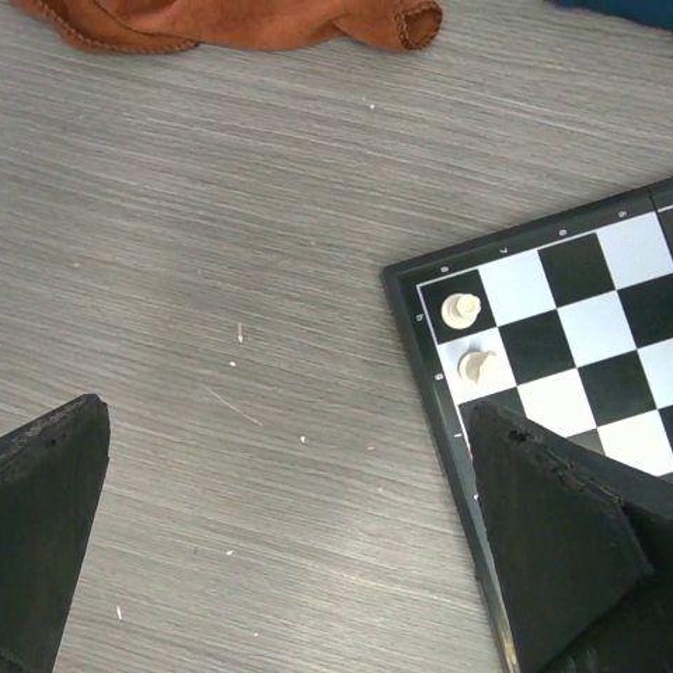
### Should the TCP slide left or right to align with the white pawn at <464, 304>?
right

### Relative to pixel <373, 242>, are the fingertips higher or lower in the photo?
lower

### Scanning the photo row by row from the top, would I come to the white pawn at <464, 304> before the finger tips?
yes

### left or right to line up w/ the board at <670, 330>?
right

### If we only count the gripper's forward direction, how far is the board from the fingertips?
116 millimetres

